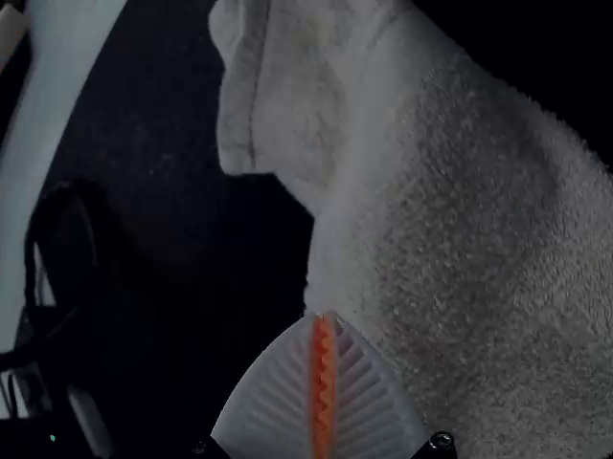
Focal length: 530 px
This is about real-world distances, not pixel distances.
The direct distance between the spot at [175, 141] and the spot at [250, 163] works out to 0.134 m.
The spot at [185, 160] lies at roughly 0.313 m from the camera.
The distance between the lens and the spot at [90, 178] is 0.402 m.
